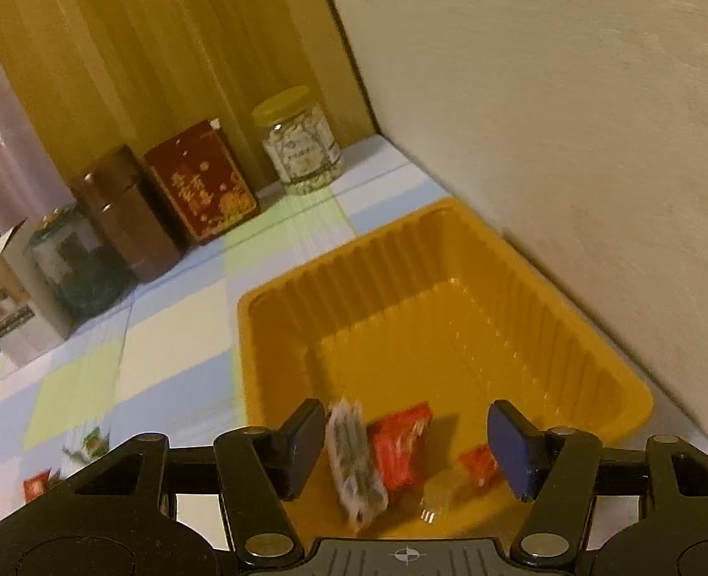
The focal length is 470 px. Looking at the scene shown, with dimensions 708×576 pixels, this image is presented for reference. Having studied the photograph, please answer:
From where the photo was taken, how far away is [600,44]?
181mm

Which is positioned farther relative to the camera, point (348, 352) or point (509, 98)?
point (348, 352)

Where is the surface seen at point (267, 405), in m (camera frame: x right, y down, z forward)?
(-0.060, 0.079, 0.311)

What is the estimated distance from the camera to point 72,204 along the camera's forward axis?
0.644 metres

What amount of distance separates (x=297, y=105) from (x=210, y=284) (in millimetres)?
269

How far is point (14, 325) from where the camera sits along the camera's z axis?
61.8cm

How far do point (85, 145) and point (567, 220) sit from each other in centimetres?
69.5

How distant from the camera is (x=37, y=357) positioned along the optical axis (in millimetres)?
660

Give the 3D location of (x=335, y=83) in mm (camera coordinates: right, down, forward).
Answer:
(-35, -325, 701)

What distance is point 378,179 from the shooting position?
24.89 inches

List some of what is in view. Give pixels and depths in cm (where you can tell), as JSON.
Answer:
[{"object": "silver stick packet", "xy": [354, 466], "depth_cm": 27.1}, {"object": "small red candy", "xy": [480, 463]}]

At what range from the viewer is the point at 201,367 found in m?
0.472

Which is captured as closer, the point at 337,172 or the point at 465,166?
the point at 465,166

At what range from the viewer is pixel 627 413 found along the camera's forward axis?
0.195 m

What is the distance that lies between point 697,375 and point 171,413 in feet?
1.470

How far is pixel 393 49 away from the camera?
490 millimetres

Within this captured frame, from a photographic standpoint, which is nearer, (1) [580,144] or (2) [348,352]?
(1) [580,144]

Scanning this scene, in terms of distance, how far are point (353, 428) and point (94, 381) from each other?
0.422 meters
